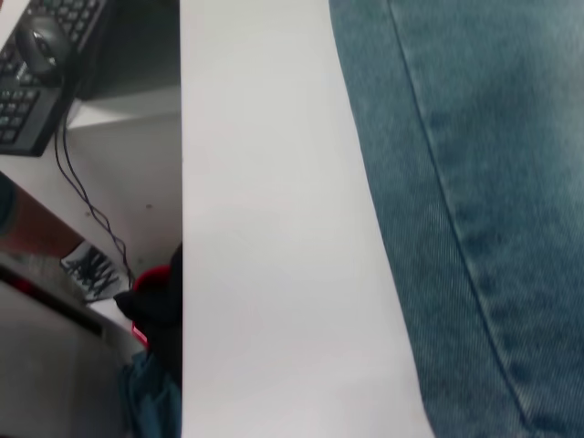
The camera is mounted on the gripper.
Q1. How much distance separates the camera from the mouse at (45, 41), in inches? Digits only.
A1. 25.6

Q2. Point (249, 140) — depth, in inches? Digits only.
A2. 11.7

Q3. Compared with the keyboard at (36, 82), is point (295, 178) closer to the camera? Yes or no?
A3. yes

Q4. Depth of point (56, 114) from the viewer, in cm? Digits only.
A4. 64.3

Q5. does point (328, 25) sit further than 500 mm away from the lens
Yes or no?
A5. no

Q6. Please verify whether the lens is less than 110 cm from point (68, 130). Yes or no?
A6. yes

